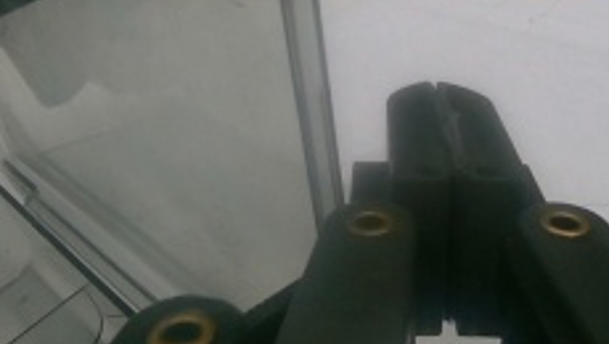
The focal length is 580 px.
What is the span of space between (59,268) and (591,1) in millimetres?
300

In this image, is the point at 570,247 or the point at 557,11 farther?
the point at 557,11

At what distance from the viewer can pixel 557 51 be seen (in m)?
0.276

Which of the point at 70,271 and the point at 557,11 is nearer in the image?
the point at 70,271

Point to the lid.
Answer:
(133, 51)

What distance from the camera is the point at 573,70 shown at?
10.31 inches

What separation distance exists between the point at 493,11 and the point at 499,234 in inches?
11.06

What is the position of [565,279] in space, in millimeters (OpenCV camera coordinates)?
(27, 11, 58)

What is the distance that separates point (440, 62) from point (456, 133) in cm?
21.8

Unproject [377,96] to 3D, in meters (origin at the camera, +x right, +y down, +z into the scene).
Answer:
(0.037, -0.038, 0.284)

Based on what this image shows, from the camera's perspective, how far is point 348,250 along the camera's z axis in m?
0.067

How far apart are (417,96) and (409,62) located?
206 mm

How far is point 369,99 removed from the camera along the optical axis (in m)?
0.284

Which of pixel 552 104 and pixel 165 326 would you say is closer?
pixel 165 326

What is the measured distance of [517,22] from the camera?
0.307m

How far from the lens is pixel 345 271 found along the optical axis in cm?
6.4

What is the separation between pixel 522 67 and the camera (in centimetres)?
27.4

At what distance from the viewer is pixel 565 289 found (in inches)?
2.24
